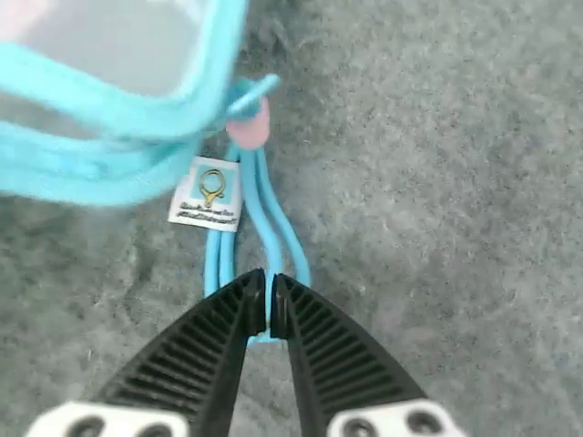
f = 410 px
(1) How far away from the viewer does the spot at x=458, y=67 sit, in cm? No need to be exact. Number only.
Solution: 21
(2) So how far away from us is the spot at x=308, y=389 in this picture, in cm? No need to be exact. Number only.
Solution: 9
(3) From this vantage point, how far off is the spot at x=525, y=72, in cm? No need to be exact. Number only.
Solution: 22
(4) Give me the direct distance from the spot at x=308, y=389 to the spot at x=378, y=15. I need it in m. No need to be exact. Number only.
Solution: 0.19
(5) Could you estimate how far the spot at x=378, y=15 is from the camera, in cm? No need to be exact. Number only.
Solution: 21
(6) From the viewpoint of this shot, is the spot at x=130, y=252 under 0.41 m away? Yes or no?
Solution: Yes.
